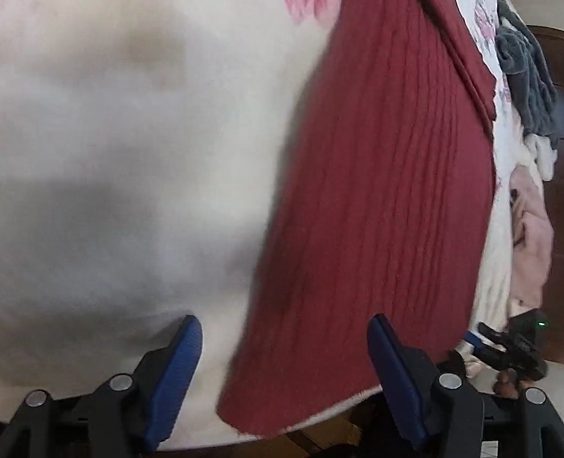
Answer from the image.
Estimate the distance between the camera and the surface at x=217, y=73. 102 mm
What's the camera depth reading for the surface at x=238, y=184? 116 mm
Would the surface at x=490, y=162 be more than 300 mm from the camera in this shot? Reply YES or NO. YES
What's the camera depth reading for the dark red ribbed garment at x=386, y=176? 192 mm
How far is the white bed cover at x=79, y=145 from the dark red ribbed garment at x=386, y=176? 172 mm
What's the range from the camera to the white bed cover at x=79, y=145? 75 mm
